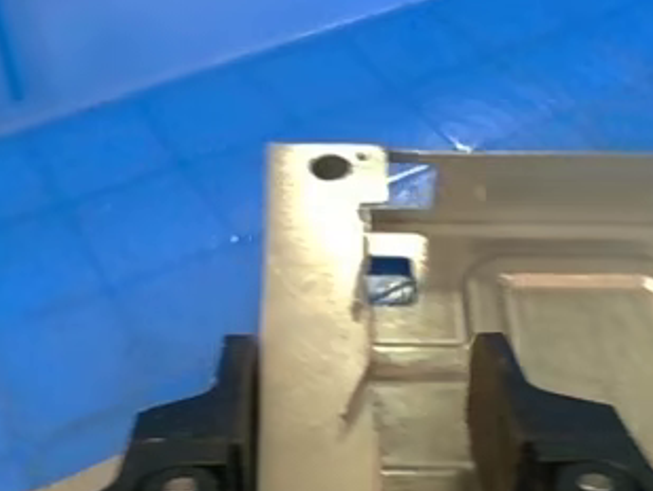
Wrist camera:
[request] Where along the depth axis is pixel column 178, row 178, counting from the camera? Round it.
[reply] ~11 in
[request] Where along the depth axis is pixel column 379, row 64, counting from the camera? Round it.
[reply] ~13 in
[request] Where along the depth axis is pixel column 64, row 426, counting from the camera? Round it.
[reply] ~8 in
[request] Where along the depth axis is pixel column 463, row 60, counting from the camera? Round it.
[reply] ~13 in
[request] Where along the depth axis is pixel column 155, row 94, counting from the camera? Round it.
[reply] ~13 in
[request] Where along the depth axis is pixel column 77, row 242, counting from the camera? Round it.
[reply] ~11 in
